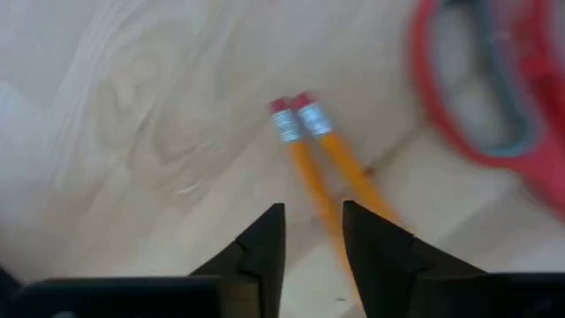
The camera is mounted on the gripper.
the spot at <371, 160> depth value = 5 inches.
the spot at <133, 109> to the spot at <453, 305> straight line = 6 inches.
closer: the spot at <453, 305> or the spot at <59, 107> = The spot at <453, 305>.
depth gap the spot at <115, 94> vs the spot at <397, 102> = 1 inch.
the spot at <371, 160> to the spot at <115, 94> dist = 5 inches.
